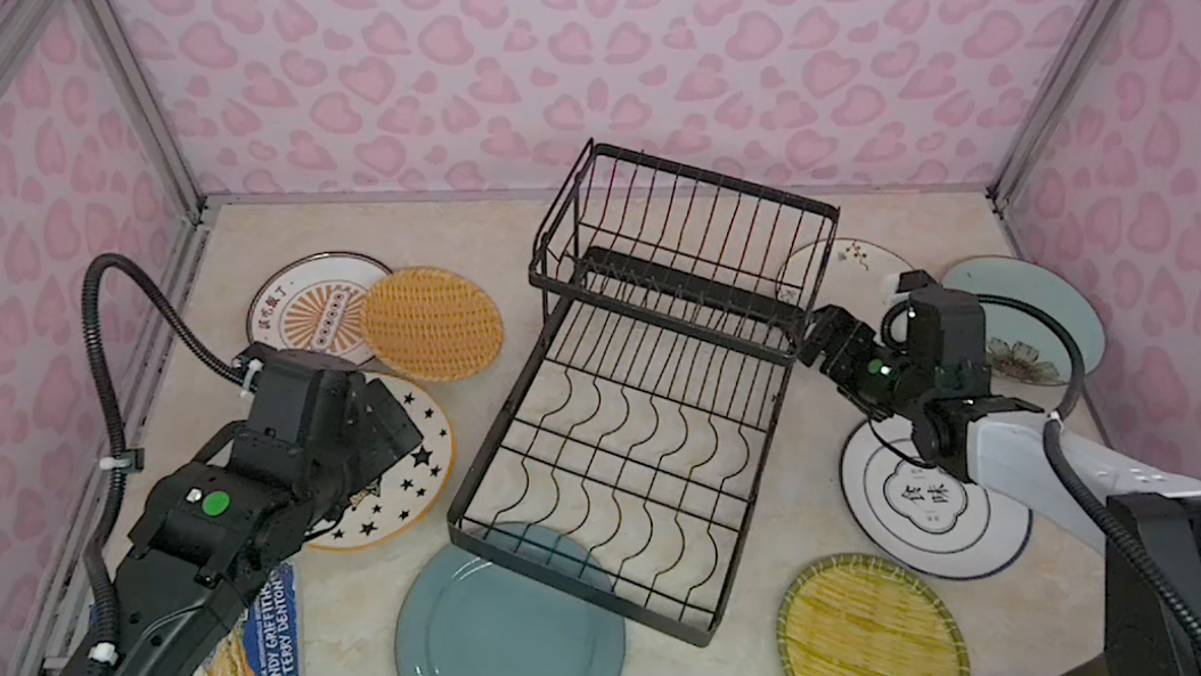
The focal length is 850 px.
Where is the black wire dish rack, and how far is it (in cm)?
(624, 470), 93.3 cm
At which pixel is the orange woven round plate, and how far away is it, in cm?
(429, 324), 106.5 cm
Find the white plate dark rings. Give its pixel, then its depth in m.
(934, 521), 0.914 m
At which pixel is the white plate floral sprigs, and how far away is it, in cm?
(856, 276), 88.9 cm
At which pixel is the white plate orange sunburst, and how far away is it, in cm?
(318, 303), 110.5 cm
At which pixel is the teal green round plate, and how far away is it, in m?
(531, 675), 0.814 m
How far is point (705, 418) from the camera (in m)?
0.972
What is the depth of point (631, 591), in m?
0.853
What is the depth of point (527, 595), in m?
0.860
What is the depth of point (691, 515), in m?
0.901
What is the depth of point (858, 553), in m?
0.893
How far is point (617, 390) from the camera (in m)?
0.998
